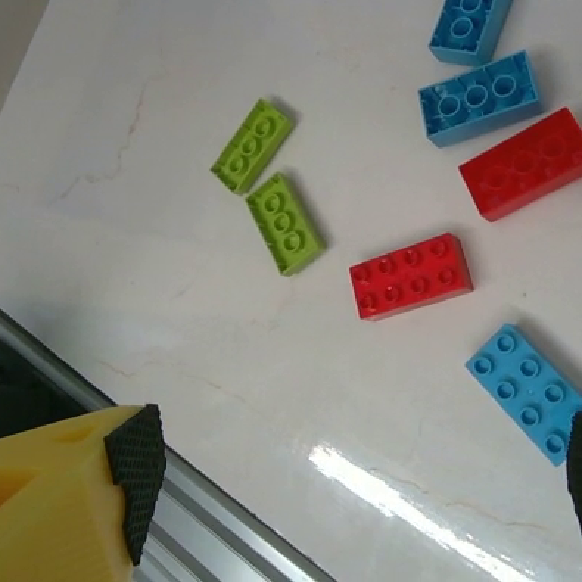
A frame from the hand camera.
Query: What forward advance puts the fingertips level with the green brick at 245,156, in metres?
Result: about 0.32 m
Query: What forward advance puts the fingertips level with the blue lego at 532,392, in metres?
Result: about 0.14 m
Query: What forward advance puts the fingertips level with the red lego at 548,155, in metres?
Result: about 0.21 m
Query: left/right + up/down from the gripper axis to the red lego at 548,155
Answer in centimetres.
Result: 9 cm right, 3 cm down
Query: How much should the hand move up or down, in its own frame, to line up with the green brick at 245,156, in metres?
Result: 0.06 m down
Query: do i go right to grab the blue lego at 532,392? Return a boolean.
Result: true
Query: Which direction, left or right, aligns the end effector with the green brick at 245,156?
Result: left
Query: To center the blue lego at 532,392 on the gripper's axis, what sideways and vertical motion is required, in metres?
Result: 0.08 m right, 0.12 m down
